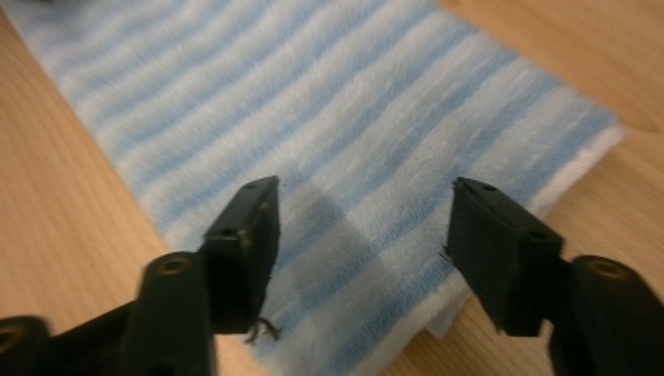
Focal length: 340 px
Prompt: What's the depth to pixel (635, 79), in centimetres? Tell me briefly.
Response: Looks like 14.5 centimetres.

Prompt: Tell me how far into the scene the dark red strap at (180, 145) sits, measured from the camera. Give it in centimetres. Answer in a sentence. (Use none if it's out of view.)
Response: none

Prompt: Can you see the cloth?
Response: yes

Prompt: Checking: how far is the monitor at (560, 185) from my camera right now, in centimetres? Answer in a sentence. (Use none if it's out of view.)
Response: none

